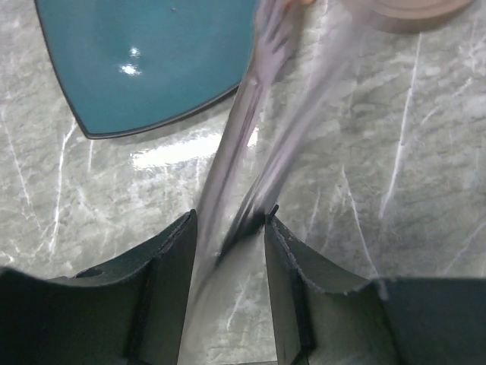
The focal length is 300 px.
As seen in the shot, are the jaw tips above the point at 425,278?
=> yep
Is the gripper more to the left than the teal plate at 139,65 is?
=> nope
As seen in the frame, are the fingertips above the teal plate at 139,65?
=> nope
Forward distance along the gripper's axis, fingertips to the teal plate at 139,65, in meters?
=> 0.149
